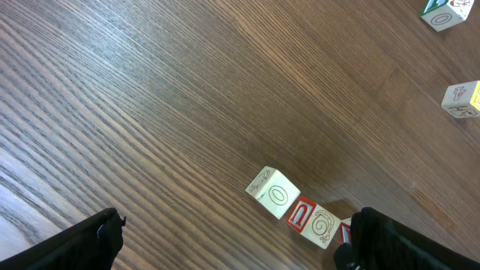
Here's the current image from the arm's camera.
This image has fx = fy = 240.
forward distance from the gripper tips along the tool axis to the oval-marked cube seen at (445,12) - 22.3 centimetres.
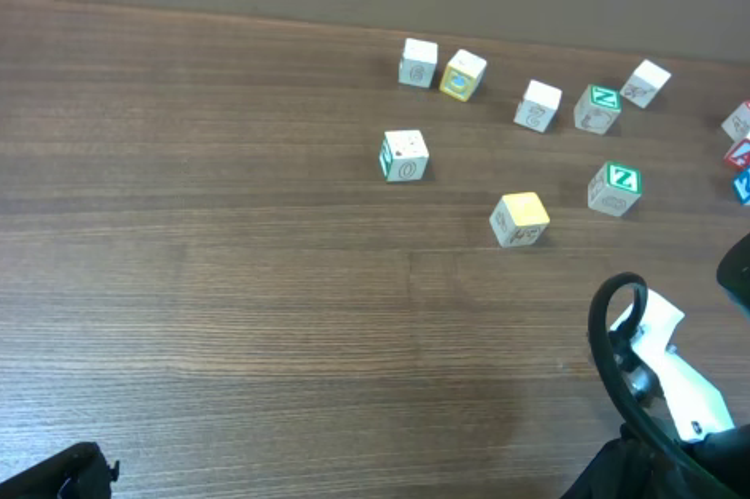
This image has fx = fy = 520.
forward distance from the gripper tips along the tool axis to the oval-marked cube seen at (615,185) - 34.7 centimetres.
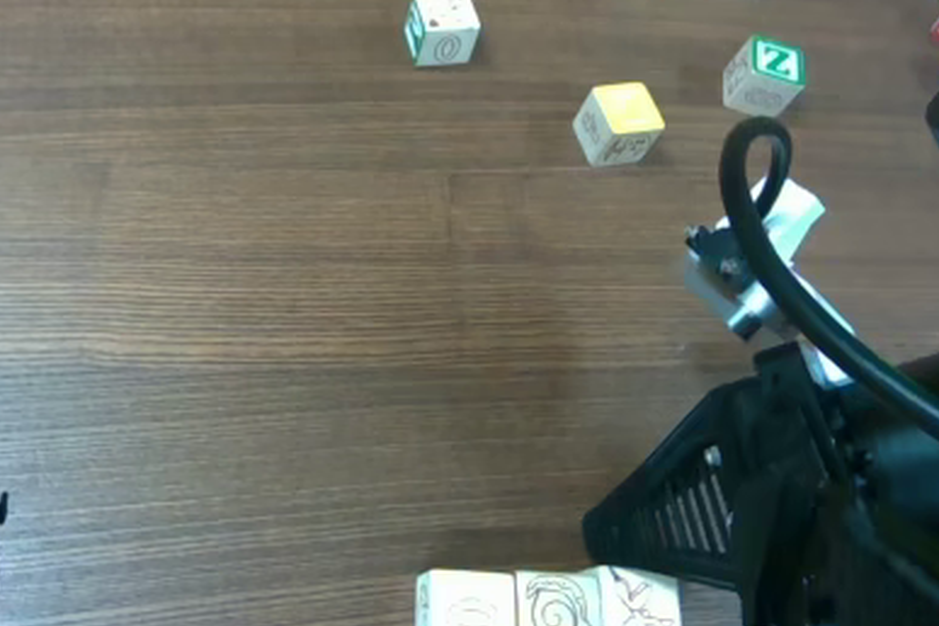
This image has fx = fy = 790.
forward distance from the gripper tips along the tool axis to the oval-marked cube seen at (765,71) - 34.8 centimetres.
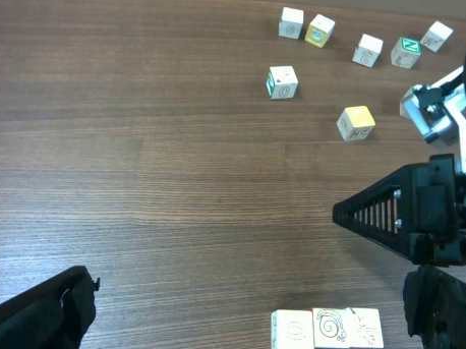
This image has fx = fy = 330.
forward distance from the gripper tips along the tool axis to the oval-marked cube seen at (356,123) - 30.2 centimetres.
